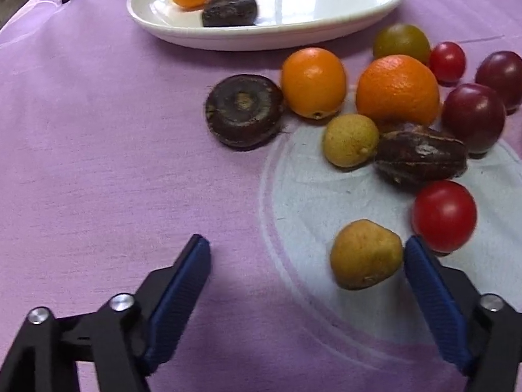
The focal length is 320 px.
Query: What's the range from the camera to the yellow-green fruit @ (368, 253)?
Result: 11 cm
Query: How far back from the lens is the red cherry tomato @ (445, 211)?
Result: 12 cm
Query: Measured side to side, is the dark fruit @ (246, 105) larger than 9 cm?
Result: Nope
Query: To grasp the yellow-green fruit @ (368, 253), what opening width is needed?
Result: 3 cm
